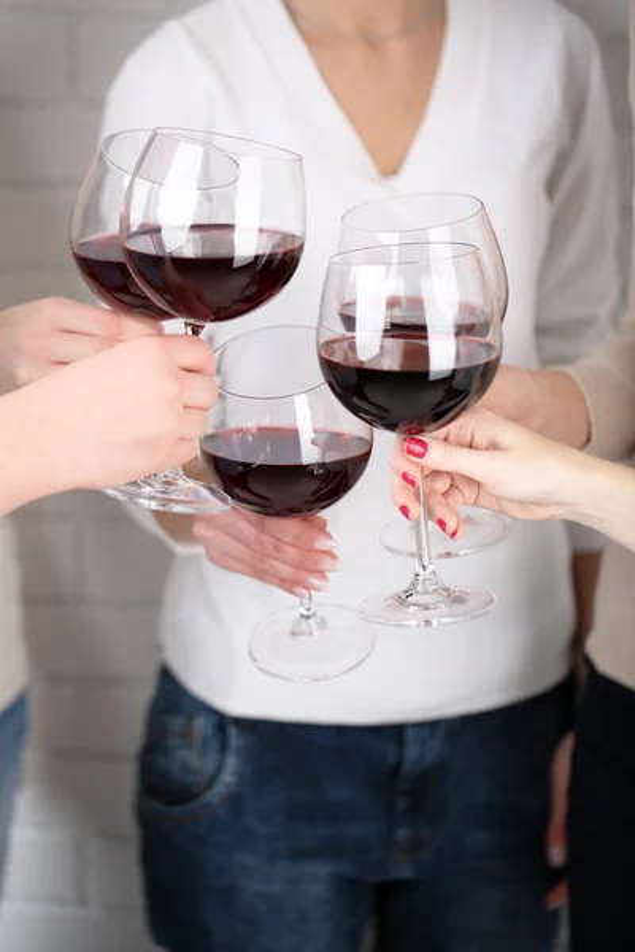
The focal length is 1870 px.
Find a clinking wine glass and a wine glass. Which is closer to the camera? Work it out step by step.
Clinking wine glass: at (410, 376), depth ≈ 99.6 cm
Wine glass: at (127, 291), depth ≈ 111.0 cm
Comparison: 99.6 < 111.0
Answer: clinking wine glass
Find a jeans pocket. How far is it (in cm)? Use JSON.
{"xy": [188, 759], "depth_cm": 136.6}
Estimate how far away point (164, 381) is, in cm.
98.8
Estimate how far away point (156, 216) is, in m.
1.009
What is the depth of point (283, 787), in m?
1.348
